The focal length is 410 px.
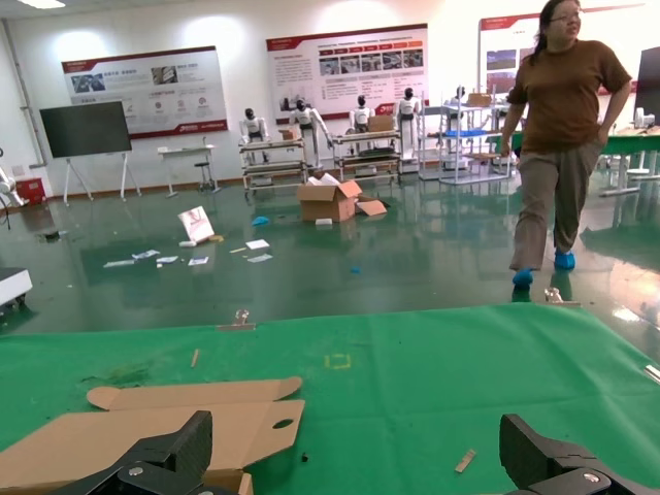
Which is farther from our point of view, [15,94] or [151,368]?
[15,94]

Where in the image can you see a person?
[556,135]

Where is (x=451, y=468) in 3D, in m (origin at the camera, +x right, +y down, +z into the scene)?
(0.123, 0.226, 0.415)

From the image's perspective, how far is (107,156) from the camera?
21.895 feet

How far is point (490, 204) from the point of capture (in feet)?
16.149

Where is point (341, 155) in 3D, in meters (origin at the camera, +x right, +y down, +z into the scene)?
(0.167, -1.654, 7.061)

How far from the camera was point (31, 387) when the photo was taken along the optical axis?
62.6 cm

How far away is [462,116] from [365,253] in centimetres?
392.4

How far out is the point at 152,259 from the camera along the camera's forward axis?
381.5 cm

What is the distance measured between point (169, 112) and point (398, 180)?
390.2 centimetres

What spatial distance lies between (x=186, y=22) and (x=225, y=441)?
7.108 metres

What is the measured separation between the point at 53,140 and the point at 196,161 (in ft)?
7.294

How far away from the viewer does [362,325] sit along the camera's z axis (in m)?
0.729

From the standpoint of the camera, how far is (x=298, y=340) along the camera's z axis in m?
0.696

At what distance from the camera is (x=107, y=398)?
0.570m

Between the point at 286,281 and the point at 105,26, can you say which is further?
the point at 105,26

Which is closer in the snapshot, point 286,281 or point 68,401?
point 68,401

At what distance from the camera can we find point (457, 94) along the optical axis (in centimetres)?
630.7
